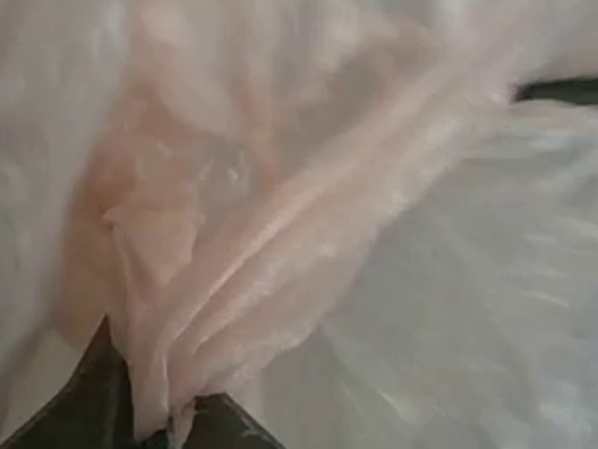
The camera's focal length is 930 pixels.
Which of these two is further from the camera: the surface at (481, 137), the surface at (105, 63)?
Answer:
surface at (481, 137)
the depth at the surface at (513, 90), in cm? Leave out the unit.
Answer:
31.8
The surface at (5, 80) is less than 40 cm from camera, true? (Y/N)
Answer:
Y
distance the surface at (150, 95) and the surface at (186, 39)
[cm] Leave out the unit.
Answer:
1.9
What depth would a depth sensor at the camera report for the surface at (186, 39), in cm? Leave out the unit.
Answer:
24.9
Any idea how far the surface at (513, 90) is from the surface at (5, 80), in cm? Leave out the unit.
Answer:
17.0
What's the 3D distance the surface at (105, 63) to the surface at (481, 137), in cm? Leave out the unit.
Answer:
13.7
